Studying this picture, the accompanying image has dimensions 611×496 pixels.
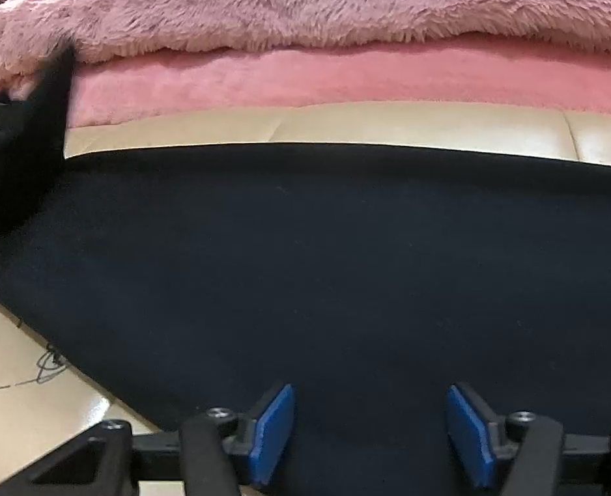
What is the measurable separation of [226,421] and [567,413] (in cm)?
12.0

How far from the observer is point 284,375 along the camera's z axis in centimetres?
18.3

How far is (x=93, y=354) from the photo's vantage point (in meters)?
0.233

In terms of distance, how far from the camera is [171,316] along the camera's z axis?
0.779 ft

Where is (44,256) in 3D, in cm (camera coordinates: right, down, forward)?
(-18.3, 0.3, 30.8)

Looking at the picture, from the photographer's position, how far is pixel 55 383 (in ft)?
0.774

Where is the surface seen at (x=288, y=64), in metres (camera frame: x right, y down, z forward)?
(-0.019, -0.165, 0.423)

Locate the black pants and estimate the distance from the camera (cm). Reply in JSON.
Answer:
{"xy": [443, 282], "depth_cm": 21.1}

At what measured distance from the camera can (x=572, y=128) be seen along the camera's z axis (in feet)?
0.917

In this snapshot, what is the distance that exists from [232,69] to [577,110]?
0.307m

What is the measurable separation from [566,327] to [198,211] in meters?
0.213

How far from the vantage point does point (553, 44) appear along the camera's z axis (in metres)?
0.358

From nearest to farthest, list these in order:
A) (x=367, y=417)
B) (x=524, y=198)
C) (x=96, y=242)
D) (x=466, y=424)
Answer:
(x=466, y=424), (x=367, y=417), (x=524, y=198), (x=96, y=242)

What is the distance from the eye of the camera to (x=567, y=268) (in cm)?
19.7

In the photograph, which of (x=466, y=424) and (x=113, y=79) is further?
(x=113, y=79)

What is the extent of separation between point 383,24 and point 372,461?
0.348m

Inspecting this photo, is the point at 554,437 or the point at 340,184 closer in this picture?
the point at 554,437

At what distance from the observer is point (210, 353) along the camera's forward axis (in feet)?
0.678
